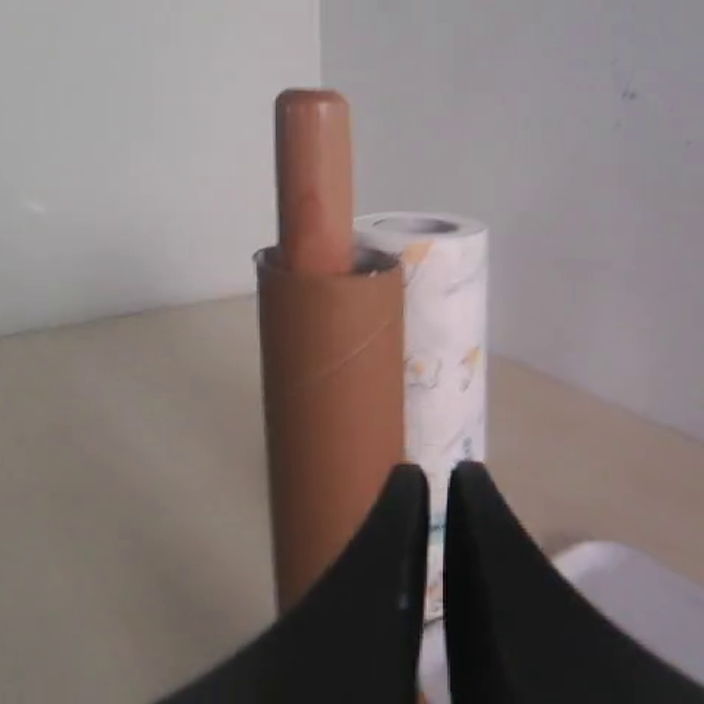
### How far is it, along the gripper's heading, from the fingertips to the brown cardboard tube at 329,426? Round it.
11 cm

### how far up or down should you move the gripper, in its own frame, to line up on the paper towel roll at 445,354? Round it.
8 cm down

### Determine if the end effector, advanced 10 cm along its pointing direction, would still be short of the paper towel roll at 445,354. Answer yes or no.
yes

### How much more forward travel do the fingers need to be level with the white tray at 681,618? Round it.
27 cm

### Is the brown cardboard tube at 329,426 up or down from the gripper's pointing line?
down

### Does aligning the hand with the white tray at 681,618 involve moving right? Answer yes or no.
yes

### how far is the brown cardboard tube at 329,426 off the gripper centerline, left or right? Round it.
4 cm left

